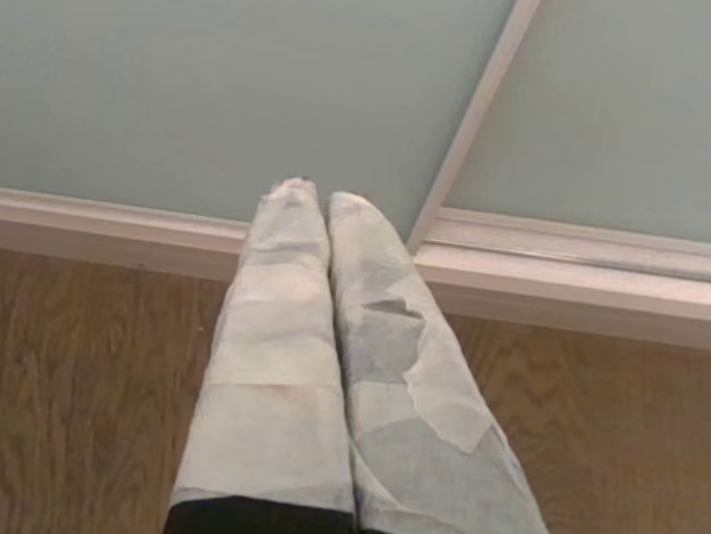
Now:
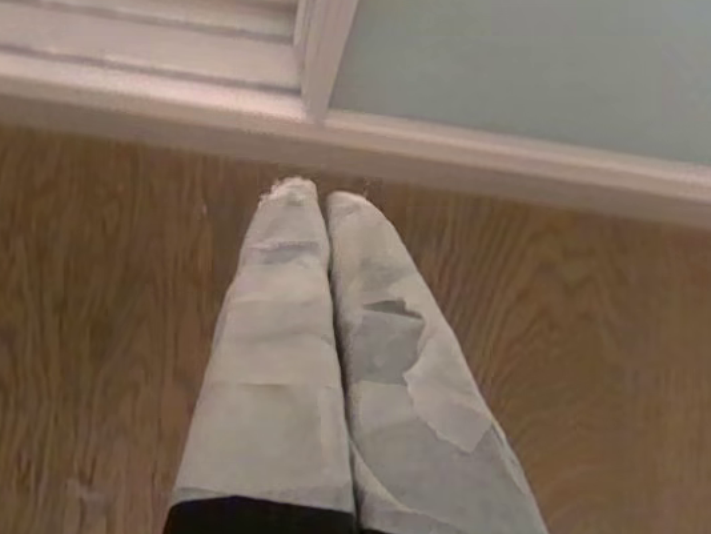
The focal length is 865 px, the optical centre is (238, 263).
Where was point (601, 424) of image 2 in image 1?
[575, 524]
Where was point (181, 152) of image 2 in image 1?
[179, 277]
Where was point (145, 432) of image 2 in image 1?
out of view
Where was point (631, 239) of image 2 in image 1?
[590, 351]
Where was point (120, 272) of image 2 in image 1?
[122, 384]
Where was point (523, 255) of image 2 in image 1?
[493, 367]
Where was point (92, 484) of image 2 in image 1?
out of view
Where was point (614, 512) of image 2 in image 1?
out of view
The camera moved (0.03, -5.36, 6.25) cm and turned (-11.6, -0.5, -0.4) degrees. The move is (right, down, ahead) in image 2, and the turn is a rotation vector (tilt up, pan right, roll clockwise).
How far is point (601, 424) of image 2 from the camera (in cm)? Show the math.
In image 1: (575, 524)
Lens distortion: small
Corrected for the turn = (575, 524) rotated by (11.6, 0.5, 0.4) degrees = (569, 344)
Disparity in y = 344 - 424 = -80 px
Pixels from centre = 344 - 263 = 81 px
Depth = (focal length * move down - pixels from centre * move ahead) / disparity = (865 * (-5.36) - 81 * 6.25) / (-80) = (-4636.4 - 506.25) / (-80) = -5142.65 / (-80) = 64.3 cm
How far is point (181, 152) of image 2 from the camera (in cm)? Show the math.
In image 1: (179, 277)
Lens distortion: small
Corrected for the turn = (179, 277) rotated by (11.6, 0.5, 0.4) degrees = (186, 100)
Disparity in y = 100 - 152 = -52 px
Pixels from centre = 100 - 263 = -163 px
Depth = (focal length * move down - pixels from centre * move ahead) / disparity = (865 * (-5.36) - (-163) * 6.25) / (-52) = (-4636.4 - (-1018.75)) / (-52) = -3617.65 / (-52) = 69.6 cm
